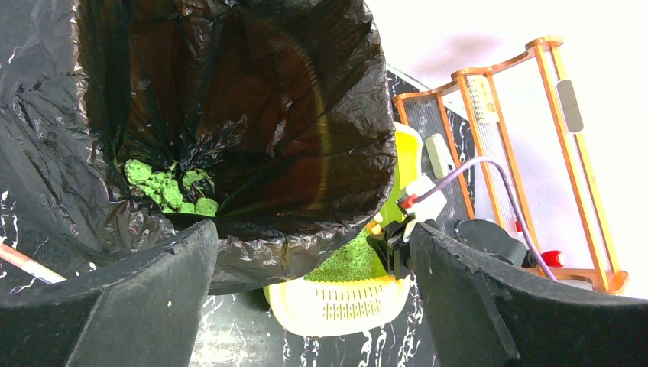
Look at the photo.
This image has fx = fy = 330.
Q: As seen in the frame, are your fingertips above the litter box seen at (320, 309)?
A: yes
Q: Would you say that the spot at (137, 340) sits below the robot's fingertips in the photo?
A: yes
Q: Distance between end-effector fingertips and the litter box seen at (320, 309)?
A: 36.6 centimeters
